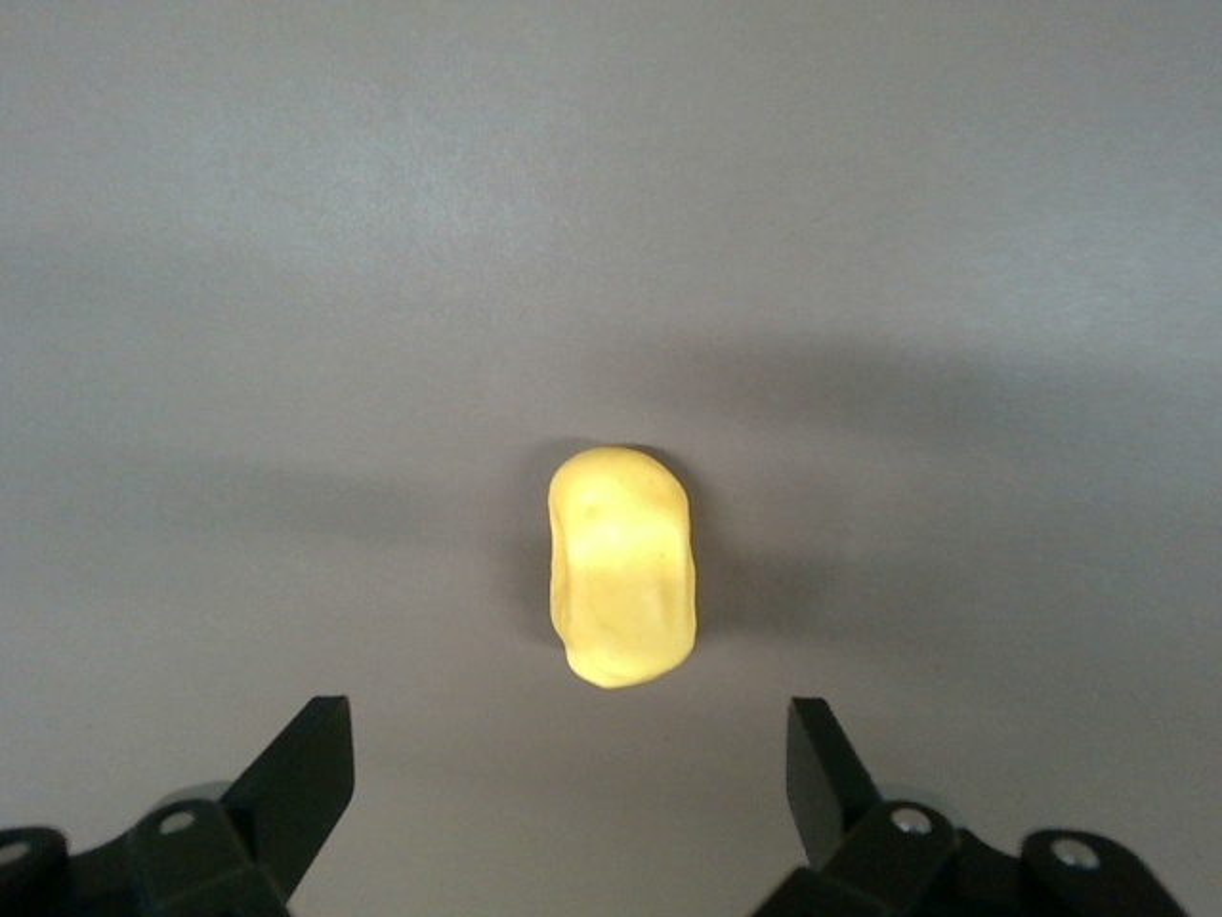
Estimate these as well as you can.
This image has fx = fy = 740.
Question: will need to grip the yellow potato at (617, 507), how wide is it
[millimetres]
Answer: Probably around 51 mm.

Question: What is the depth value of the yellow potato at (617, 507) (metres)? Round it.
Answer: Maybe 0.26 m.

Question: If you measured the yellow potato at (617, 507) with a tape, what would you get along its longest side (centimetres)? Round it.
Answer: It's 9 cm long.

